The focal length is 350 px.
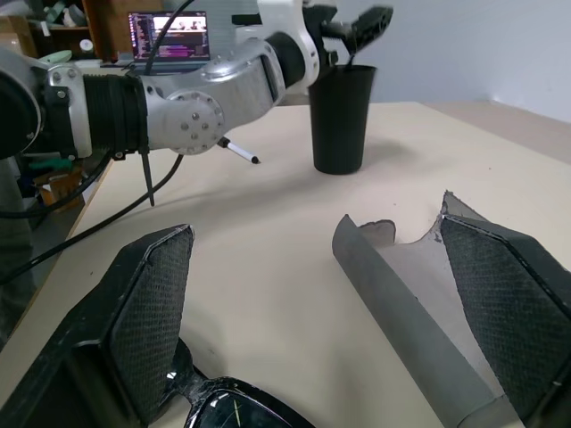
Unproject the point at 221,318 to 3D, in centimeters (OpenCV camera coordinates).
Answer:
(-3.8, 6.7, 22.3)

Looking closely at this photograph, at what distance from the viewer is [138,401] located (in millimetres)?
64

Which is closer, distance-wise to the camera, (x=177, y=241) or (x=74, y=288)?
(x=177, y=241)

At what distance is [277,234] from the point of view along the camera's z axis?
306 mm

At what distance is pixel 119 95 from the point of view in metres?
0.254

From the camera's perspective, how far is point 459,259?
0.092m

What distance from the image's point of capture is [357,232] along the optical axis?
0.244m

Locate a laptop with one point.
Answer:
(168,37)

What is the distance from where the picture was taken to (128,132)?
0.266 meters

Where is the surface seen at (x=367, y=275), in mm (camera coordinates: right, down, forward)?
(55, 41, 228)

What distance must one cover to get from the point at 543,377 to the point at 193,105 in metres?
0.267

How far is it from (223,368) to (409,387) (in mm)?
99

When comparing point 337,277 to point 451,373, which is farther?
point 337,277

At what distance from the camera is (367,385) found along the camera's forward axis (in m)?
0.182

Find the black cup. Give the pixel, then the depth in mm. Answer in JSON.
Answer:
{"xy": [341, 117], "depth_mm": 378}

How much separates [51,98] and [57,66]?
0.024 metres

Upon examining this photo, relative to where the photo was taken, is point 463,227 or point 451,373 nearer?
point 463,227

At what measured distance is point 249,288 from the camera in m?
0.248
